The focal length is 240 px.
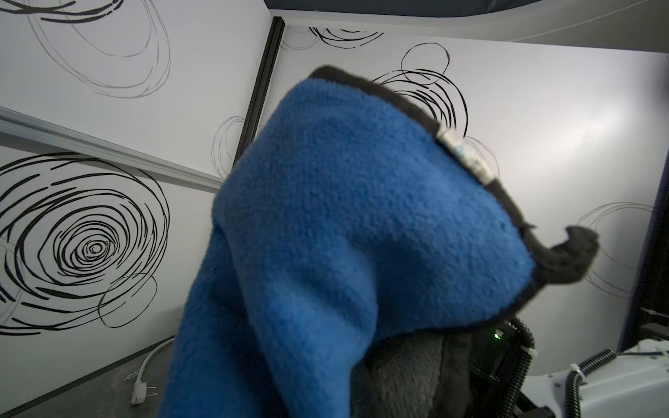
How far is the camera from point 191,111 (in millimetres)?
565

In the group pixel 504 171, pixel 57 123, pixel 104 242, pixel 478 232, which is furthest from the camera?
pixel 504 171

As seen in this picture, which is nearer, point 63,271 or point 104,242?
point 63,271

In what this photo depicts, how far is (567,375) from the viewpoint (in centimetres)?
27.2

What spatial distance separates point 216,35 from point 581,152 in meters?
0.890

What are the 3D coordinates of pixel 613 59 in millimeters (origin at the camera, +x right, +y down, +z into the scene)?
(629, -315, 557)

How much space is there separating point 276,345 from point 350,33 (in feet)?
2.772

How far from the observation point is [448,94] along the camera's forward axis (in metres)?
0.636

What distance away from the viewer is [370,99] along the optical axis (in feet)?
0.214

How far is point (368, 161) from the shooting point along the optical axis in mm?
62

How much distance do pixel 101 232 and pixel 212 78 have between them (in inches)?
15.95

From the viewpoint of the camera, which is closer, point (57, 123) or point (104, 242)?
point (57, 123)

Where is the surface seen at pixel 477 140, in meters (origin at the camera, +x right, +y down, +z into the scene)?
(0.357, -0.159, 0.610)

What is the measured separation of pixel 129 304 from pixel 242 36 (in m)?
0.692

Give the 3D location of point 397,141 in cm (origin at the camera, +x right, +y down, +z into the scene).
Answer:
(1.6, -1.6, 6.3)

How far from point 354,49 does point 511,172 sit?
0.526m

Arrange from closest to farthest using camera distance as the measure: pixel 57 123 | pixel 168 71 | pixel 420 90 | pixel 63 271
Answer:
pixel 57 123 < pixel 63 271 < pixel 168 71 < pixel 420 90

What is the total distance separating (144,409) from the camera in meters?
0.432

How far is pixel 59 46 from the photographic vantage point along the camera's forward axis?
34.4 centimetres

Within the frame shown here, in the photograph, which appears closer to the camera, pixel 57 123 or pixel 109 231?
pixel 57 123

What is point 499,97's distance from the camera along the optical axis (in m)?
0.606

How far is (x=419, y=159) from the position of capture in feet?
0.205

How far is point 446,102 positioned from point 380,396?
0.704 metres
